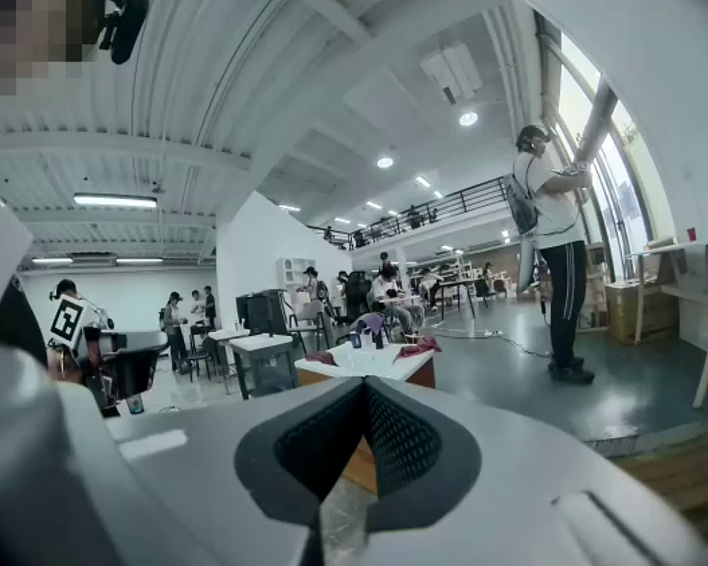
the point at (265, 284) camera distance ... 4.5 m
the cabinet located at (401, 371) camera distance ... 0.7 m
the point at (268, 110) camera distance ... 1.6 m
